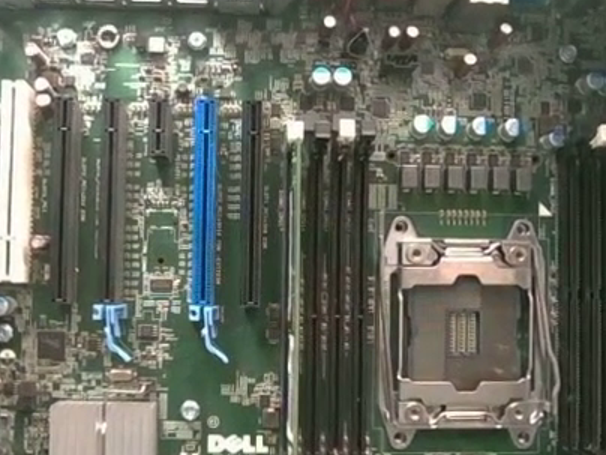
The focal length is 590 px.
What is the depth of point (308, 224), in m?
0.264
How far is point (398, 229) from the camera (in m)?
0.267
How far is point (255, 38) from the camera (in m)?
0.268
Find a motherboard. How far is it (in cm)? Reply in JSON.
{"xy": [338, 242], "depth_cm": 26.3}
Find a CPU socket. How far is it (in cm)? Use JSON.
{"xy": [464, 314], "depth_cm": 26.4}
